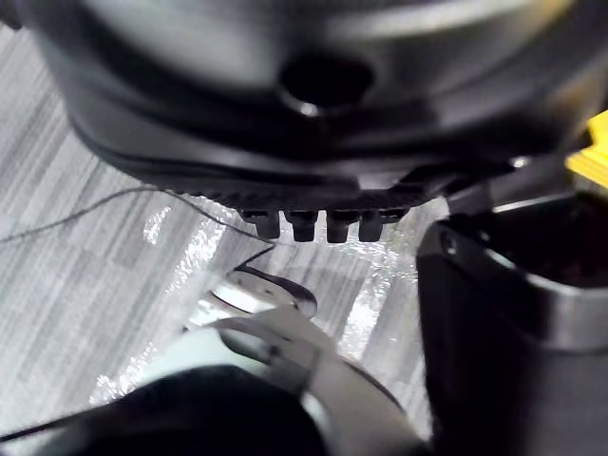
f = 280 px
In this image, the depth of the spot at pixel (x=5, y=206) is roughly 63.2 centimeters.
The distance from the spot at pixel (x=66, y=344) to the spot at pixel (x=5, y=206) is 34.5 centimeters.
Given the spot at pixel (x=358, y=418) and the spot at pixel (x=185, y=208), the farther one from the lens is the spot at pixel (x=185, y=208).
The spot at pixel (x=66, y=344) lies at roughly 63.4 centimeters from the camera.
Going straight from the spot at pixel (x=60, y=275) to the spot at pixel (x=32, y=261) covers 7.1 centimeters.
The range from the camera to the spot at pixel (x=60, y=275) is 63.4 centimeters.
